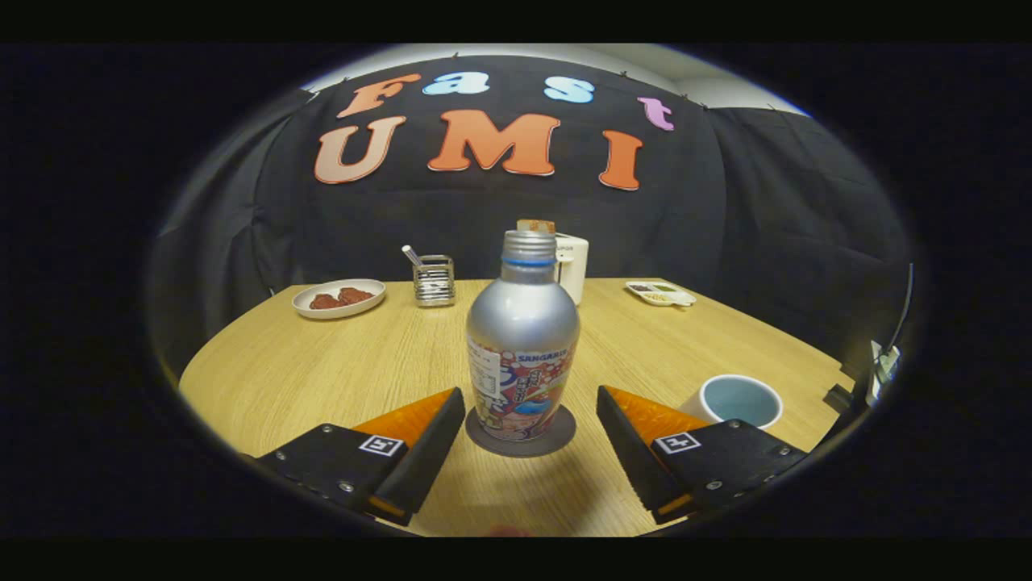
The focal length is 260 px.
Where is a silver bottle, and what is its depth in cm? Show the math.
Position in the image: (522, 343)
Edge pixels: (467, 335), (578, 335)
Size in pixels = 578 - 467 = 111 px
True size ≈ 7.1 cm
Depth = focal length · true size / size in pixels = 260 · 7.1 / 111 = 16.6 cm
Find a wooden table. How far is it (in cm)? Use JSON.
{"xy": [322, 363], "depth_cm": 29.5}
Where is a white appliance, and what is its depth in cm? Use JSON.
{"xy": [572, 265], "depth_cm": 50.0}
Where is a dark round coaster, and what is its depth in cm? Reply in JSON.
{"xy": [521, 440], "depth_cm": 20.5}
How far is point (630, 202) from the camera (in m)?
0.843
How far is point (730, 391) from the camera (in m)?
0.151
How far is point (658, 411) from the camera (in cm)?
11.2
